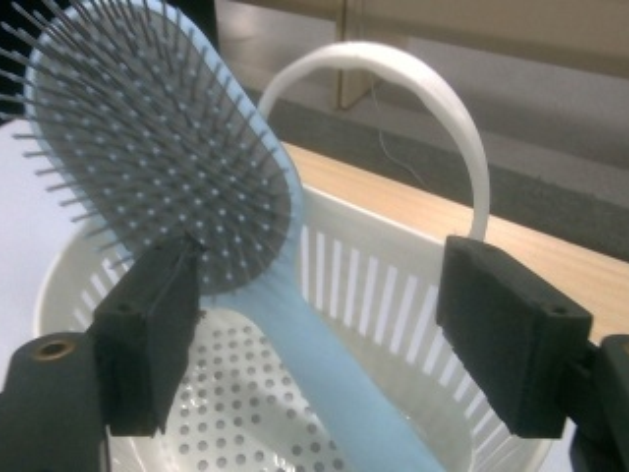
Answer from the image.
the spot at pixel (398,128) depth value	167 centimeters
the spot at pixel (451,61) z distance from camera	188 centimeters
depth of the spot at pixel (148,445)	19 centimeters
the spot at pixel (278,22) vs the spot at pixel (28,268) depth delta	182 centimeters
